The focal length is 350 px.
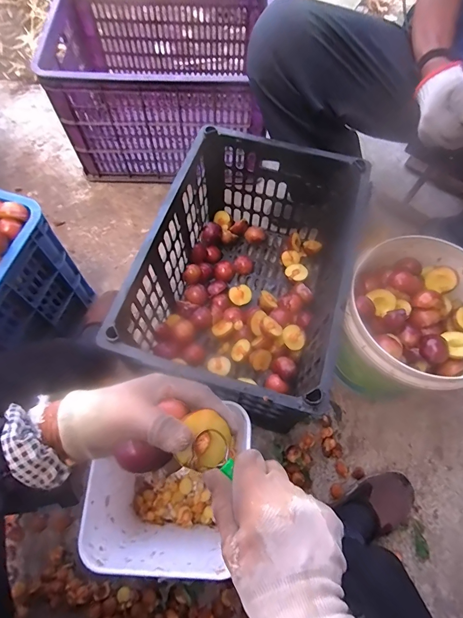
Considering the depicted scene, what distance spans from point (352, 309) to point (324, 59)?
1.433 feet

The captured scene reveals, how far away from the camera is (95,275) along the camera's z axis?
34.73 inches

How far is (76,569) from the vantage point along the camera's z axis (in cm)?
62.2

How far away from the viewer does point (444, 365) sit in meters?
0.583

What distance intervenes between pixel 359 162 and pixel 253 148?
210 millimetres

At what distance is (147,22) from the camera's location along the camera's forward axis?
916 millimetres

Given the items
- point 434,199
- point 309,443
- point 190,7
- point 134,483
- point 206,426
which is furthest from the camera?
point 434,199

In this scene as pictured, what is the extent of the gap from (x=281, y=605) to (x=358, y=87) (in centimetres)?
75.7

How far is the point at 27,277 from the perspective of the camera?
1.972 feet

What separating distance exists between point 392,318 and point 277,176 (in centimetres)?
38.5

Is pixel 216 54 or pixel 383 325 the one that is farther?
pixel 216 54

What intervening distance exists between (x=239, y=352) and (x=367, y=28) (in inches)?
25.17

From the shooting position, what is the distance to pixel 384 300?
611mm

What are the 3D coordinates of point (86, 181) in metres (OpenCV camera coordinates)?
(-0.422, -0.370, 1.004)

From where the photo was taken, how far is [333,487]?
0.683 metres

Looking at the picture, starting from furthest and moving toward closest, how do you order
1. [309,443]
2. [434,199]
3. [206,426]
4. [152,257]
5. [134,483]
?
[434,199] → [309,443] → [134,483] → [152,257] → [206,426]

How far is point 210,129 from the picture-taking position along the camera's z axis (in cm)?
68.3

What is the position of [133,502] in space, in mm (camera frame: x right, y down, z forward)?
(-184, 364, 650)

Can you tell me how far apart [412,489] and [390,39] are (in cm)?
83.3

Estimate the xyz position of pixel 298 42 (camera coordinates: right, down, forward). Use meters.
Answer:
(0.112, -0.449, 0.583)

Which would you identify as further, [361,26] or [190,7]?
[190,7]

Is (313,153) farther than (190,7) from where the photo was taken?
No

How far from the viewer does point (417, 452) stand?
28.47 inches
